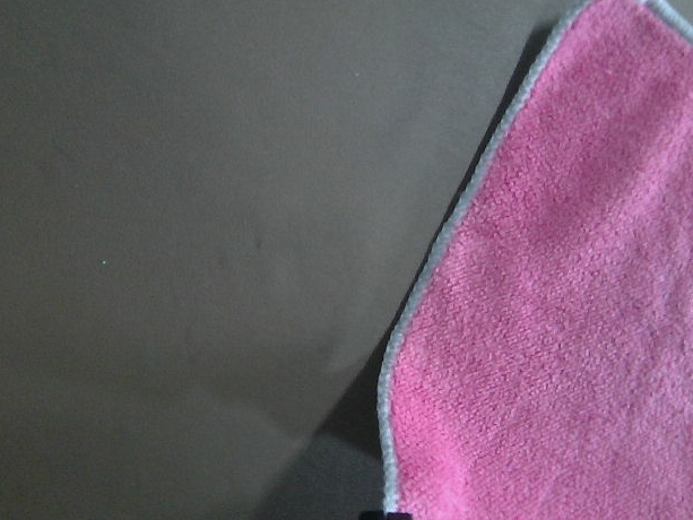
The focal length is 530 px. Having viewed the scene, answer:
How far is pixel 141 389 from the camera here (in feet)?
0.591

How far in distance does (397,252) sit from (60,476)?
13.9 centimetres

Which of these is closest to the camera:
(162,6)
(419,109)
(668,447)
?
(162,6)

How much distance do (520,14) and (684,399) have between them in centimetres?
17.9

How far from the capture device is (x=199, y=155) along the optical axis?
0.181 metres

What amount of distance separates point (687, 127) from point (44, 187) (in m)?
0.251

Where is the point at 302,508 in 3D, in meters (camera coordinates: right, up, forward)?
(-0.016, -0.092, 0.195)

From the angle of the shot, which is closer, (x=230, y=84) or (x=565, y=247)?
(x=230, y=84)

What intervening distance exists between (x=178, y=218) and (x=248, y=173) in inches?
1.12

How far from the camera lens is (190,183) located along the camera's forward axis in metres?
0.180

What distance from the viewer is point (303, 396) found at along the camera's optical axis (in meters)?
0.193

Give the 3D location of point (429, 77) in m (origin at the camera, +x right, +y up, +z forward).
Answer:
(0.031, 0.069, 0.198)

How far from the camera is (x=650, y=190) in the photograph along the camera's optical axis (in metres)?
0.218

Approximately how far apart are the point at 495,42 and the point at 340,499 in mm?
184

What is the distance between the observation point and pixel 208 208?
18.2 centimetres

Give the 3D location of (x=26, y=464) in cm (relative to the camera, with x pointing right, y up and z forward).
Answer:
(-10.6, -6.7, 17.3)

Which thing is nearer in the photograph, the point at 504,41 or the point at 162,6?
the point at 162,6

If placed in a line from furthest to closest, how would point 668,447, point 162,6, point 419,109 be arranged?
point 668,447, point 419,109, point 162,6

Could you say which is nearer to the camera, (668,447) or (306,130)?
(306,130)

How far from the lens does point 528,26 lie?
206mm

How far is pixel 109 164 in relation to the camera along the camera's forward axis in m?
0.174

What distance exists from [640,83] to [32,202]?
23.3 centimetres

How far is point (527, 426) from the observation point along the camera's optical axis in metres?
0.210
